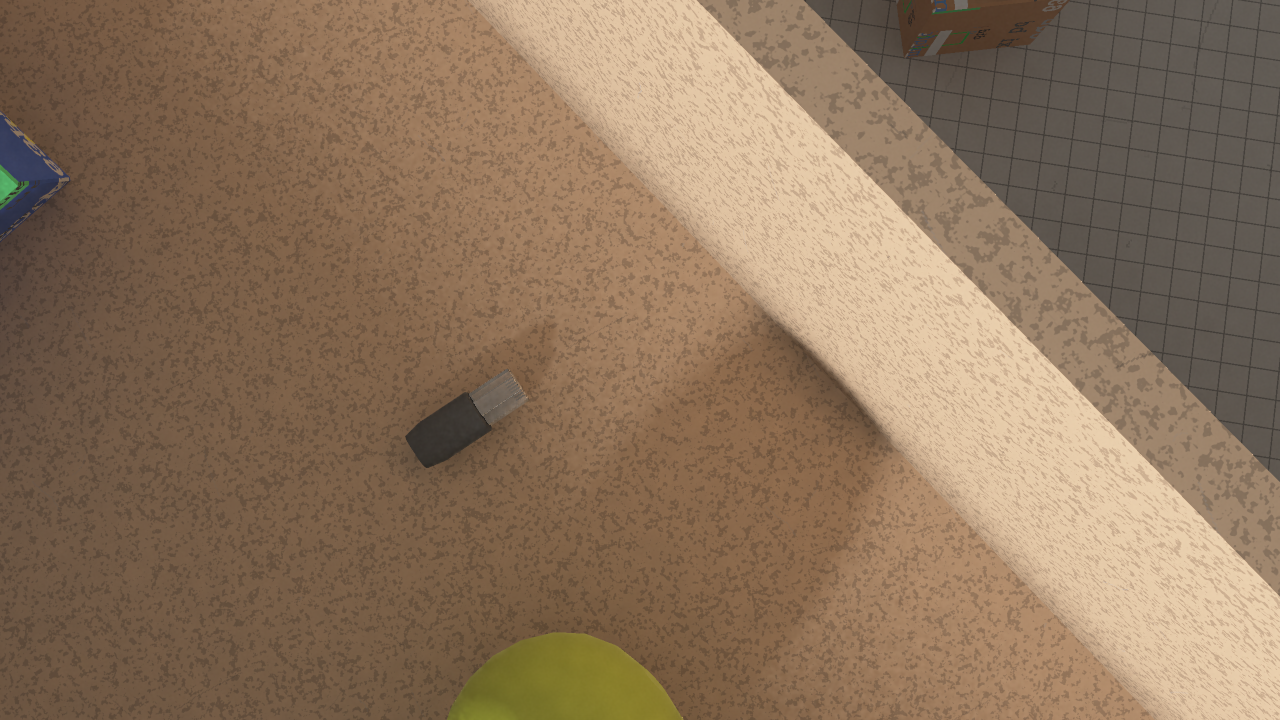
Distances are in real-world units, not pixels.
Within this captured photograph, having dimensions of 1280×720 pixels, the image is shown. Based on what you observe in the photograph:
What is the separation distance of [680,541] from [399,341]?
0.11m

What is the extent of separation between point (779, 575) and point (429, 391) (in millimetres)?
127

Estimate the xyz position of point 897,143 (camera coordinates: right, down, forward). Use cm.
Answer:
(4.5, -3.8, 19.2)

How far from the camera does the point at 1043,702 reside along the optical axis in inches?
13.57

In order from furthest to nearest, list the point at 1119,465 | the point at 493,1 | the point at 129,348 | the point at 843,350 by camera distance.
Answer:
the point at 129,348
the point at 493,1
the point at 843,350
the point at 1119,465

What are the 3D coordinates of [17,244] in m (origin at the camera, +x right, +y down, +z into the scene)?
(-0.205, -0.038, 0.361)

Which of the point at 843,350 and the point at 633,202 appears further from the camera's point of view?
the point at 633,202

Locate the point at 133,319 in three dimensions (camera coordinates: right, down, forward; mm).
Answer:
(-166, -13, 358)

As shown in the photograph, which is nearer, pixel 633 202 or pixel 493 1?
pixel 493 1

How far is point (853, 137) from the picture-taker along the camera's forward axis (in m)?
0.19

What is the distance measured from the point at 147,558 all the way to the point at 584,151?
0.19m

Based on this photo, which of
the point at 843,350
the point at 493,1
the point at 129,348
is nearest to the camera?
the point at 843,350

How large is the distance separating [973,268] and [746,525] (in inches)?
6.96

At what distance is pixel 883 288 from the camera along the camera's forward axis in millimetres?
234

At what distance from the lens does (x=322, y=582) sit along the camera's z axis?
350 mm

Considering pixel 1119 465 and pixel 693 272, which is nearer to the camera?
pixel 1119 465

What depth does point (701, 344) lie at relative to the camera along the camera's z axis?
1.169ft

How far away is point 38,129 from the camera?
36.5cm

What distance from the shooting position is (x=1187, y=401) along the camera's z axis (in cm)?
18.7

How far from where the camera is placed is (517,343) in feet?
1.17

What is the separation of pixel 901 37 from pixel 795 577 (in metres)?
0.18

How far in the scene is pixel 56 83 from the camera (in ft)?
1.20

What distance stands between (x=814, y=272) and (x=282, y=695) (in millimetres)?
216
